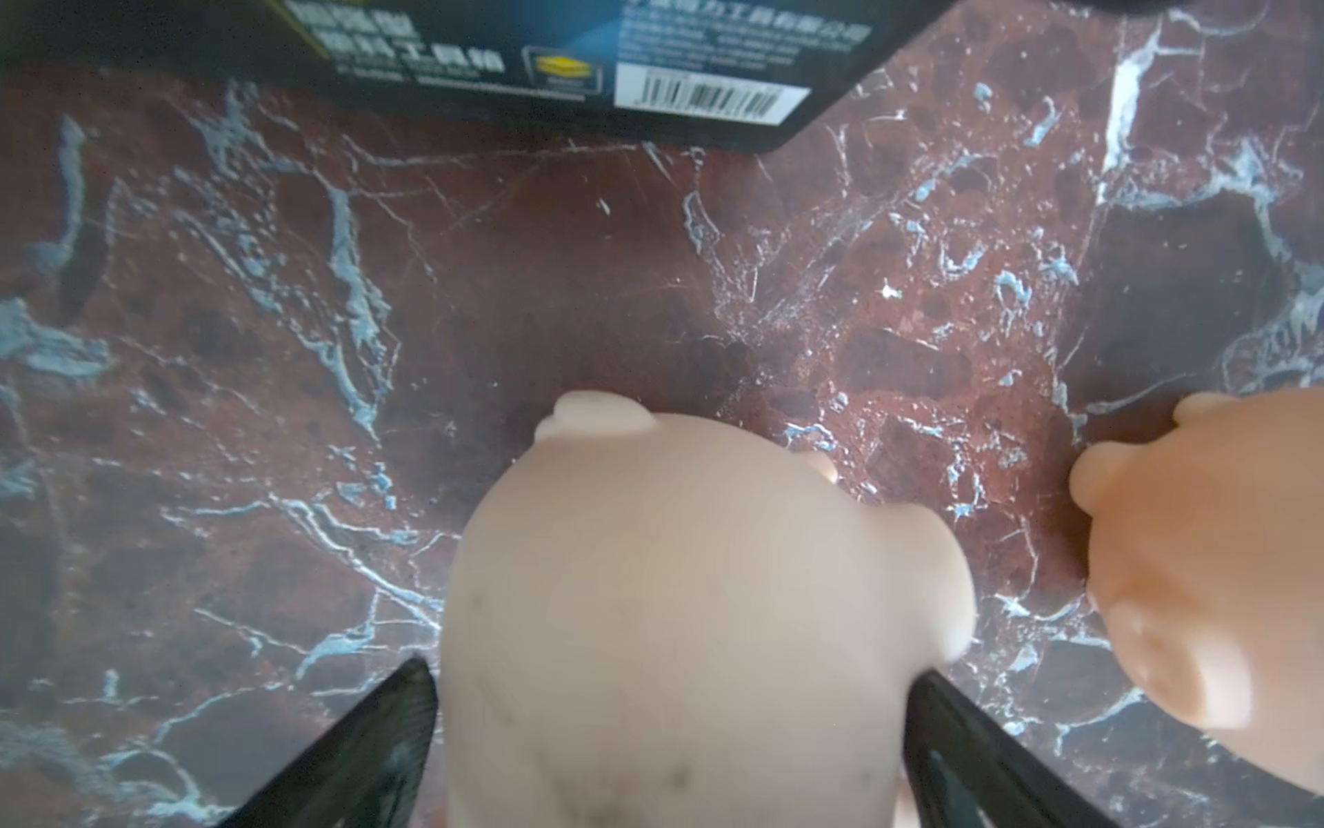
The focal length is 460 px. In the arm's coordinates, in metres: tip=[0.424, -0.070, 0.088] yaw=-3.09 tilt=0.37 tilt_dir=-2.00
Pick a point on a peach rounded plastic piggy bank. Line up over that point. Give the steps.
Peach rounded plastic piggy bank: pixel (700, 619)
Going straight down, the gripper lands at: (660, 675)
Gap right in the image: about 0.002 m
Gap up in the image: about 0.024 m
Image right, in the arm's axes = (cos(yaw), sin(yaw)) = (cos(-3.09), sin(-3.09)) = (-0.999, -0.052)
Image up, in the arm's axes = (-sin(yaw), cos(yaw)) = (0.052, -0.999)
Move = gap right * image right + gap up * image up = 0.002 * (-0.999, -0.052) + 0.024 * (0.052, -0.999) = (-0.001, -0.024) m
Goal = tip + move = (0.424, -0.070) + (-0.001, -0.024) = (0.423, -0.094) m
Length of the move = sqrt((-0.001)^2 + (-0.024)^2) = 0.024 m
Already lined up (within 0.02 m)? 0.024 >= 0.02, so no
